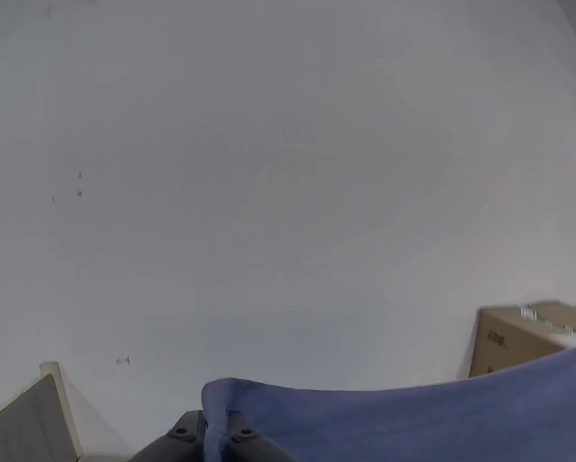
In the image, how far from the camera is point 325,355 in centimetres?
90.0

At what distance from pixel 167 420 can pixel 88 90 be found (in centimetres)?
114.1

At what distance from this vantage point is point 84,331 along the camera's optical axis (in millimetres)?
782

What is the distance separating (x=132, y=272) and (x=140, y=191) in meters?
0.24

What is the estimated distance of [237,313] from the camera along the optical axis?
2.820 feet

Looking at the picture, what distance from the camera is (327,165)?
90.1 cm

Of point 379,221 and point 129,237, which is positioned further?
point 379,221

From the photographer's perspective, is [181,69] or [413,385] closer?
[181,69]

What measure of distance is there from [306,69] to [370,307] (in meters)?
0.76

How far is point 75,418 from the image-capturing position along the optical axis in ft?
2.49

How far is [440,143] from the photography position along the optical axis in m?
0.95

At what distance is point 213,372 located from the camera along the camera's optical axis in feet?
2.78

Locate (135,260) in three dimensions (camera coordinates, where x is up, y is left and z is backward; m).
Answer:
(-0.077, 0.445, -0.815)

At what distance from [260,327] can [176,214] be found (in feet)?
1.35

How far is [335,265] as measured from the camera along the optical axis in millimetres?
904

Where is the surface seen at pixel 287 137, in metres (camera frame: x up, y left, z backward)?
(0.274, -0.006, -0.883)

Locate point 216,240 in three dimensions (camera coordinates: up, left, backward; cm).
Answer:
(-2.4, 20.3, -85.2)

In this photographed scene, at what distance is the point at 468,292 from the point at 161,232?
1.04m

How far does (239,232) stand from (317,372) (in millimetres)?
501

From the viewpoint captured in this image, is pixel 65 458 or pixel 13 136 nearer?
pixel 65 458

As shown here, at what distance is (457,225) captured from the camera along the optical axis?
96.5 cm
